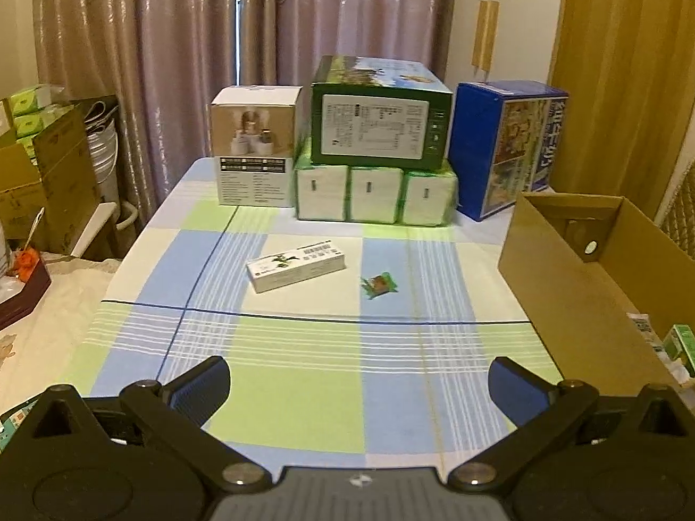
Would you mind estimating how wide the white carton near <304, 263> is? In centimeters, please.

4.5 centimeters

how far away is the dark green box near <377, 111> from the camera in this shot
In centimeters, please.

53.9 centimeters

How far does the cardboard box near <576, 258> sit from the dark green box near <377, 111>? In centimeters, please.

33.4 centimeters

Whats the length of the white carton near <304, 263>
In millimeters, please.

128 millimeters

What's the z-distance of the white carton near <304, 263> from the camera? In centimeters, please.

51.2 centimeters

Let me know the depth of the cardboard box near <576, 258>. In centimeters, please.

38.1 centimeters

